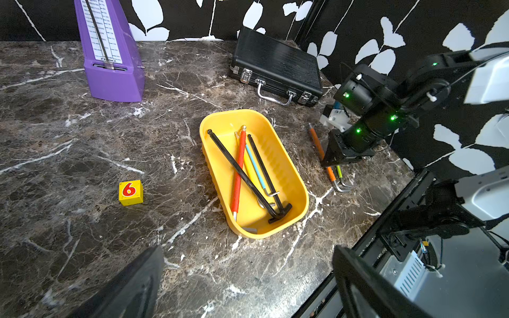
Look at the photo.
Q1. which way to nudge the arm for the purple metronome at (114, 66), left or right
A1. That's left.

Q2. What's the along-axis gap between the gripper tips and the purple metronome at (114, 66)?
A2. I'd say 32.2 cm.

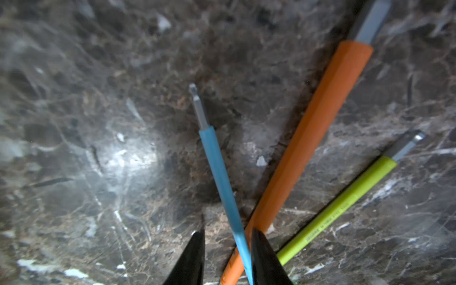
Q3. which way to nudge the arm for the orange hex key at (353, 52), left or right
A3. That's right.

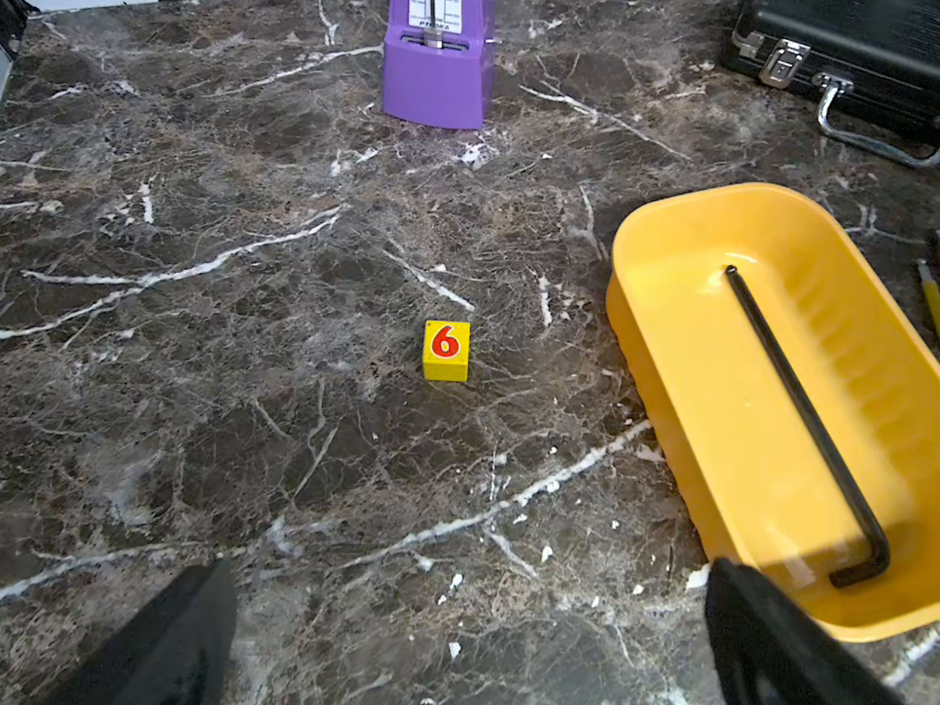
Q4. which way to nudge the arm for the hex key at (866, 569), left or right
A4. That's right.

